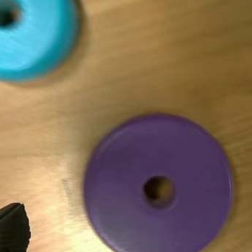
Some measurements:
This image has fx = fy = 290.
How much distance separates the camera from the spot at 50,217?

6.5 in

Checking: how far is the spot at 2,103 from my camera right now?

6.4 in

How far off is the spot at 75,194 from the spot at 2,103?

2.5 in

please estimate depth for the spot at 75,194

6.4 in

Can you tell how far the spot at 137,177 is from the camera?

5.6 in

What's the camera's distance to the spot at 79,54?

6.3 in

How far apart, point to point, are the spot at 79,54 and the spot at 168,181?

3.3 in

